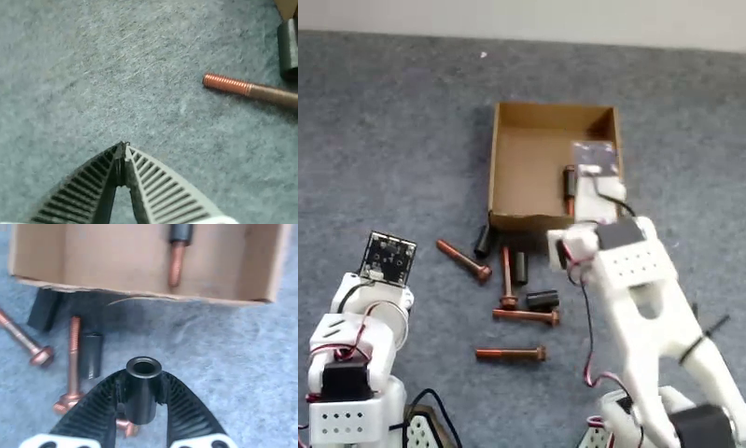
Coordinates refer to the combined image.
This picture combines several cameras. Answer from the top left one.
I'd like to know which is nearer the camera: point (74, 204) or the sleeve at (296, 47). -> Point (74, 204).
What's the camera's distance to the bolt at (265, 92)? -> 15.7 cm.
how far behind point (268, 162), depth-wise, is point (105, 72)? -> 5.1 cm.
Of point (295, 182) and point (111, 46), which lies nearer to the camera? -> Point (295, 182).
Please report the distance between the lens and point (94, 19). -> 22.5 cm.
the depth at point (42, 6)? -> 24.7 cm.
